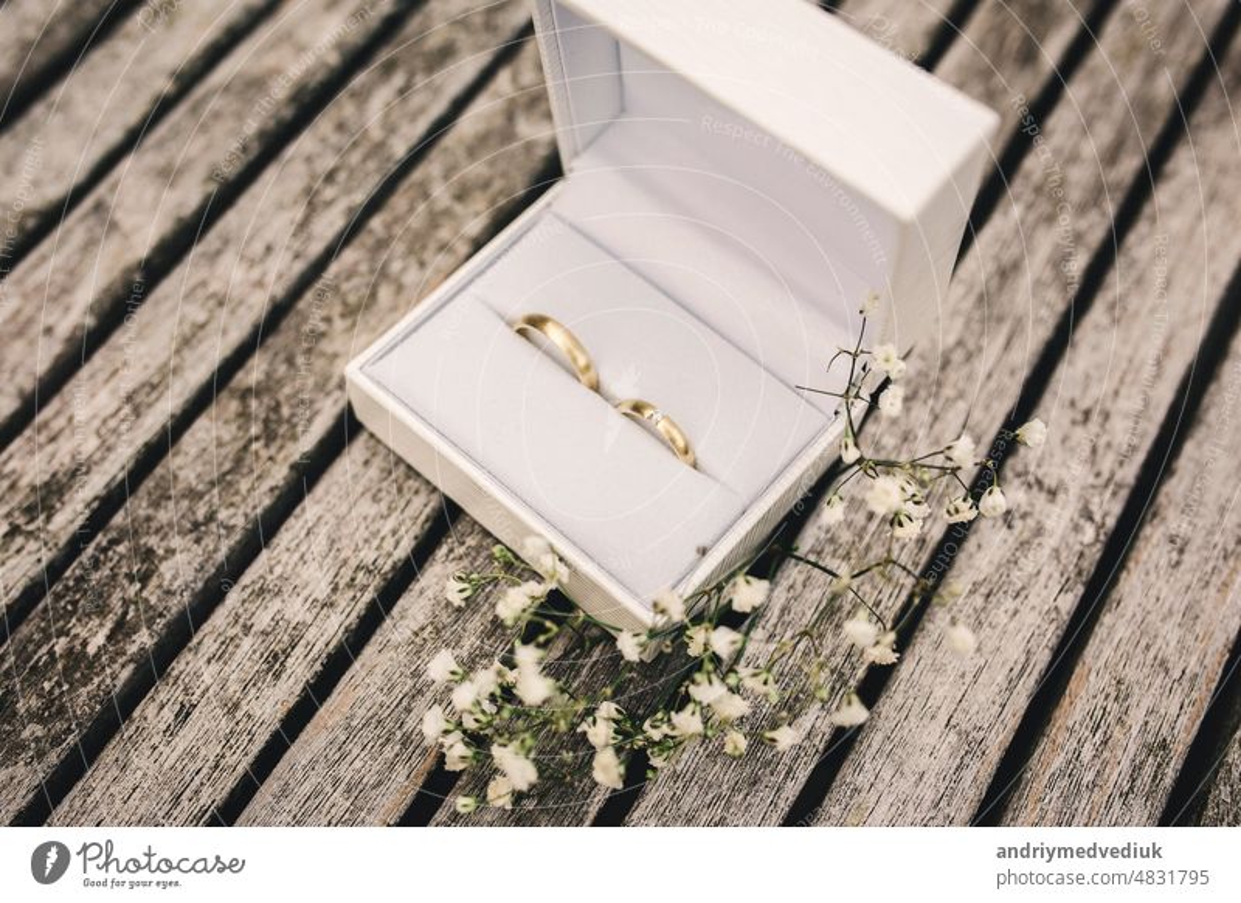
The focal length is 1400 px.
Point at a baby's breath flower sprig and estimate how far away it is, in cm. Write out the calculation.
Position in the image: (711, 627)
Endpoints: (445, 767), (1046, 436)
Size in pixels = sqrt((1046 - 445)**2 + (767 - 436)**2) = 686 px
Real size ~ 12.5 cm
Distance = focal length * real size / size in pixels = 1400 * 12.5 / 686 = 25.5 cm
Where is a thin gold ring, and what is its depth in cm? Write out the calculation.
Position in the image: (562, 345)
Endpoints: (526, 314), (598, 379)
Size in pixels = sqrt((598 - 526)**2 + (379 - 314)**2) = 97 px
Real size ~ 1.9 cm
Distance = focal length * real size / size in pixels = 1400 * 1.9 / 97 = 27.4 cm
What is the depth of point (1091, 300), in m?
0.32
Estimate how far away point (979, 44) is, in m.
0.34
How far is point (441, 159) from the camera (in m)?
0.33
